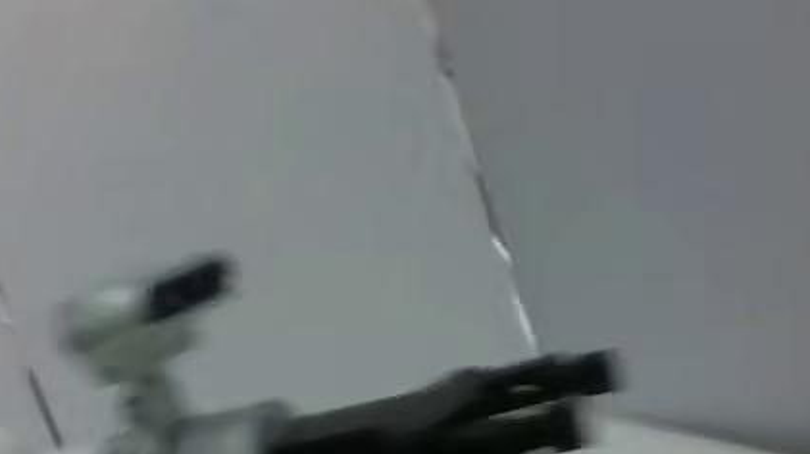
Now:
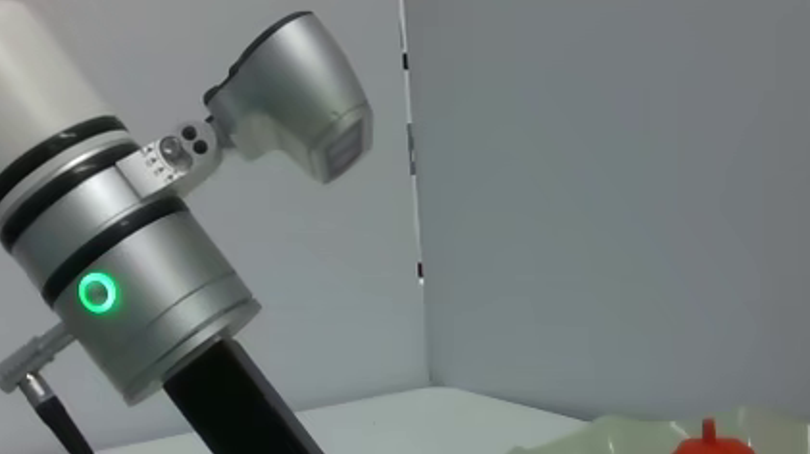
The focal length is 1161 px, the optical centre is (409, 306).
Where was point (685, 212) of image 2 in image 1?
[747, 238]
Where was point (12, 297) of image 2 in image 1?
hidden
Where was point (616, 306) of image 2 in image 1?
[704, 329]
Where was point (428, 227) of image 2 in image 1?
[514, 266]
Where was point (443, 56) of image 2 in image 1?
[488, 108]
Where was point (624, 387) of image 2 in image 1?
[730, 403]
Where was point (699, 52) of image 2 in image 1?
[723, 87]
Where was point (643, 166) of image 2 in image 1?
[697, 197]
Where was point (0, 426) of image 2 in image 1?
out of view
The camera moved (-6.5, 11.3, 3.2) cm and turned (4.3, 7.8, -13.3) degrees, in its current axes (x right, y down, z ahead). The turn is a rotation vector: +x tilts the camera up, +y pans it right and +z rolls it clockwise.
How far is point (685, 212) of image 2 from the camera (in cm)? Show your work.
In image 1: (747, 238)
Lens distortion: small
Corrected for the turn = (747, 238) rotated by (-4.3, -7.8, 13.3) degrees = (579, 385)
Shift in y = 385 - 212 = 173 px
Pixels from centre = 385 - 306 = 79 px
Depth = (focal length × move down - pixels from centre × move ahead) / shift = (1161 × 11.3 - 79 × 3.2) / 173 = (13119.3 - 252.8) / 173 = 12866.5 / 173 = 74.4 cm
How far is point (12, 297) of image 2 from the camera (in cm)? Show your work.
In image 1: hidden, so can't triangulate
Estimated depth ≈ 83.4 cm
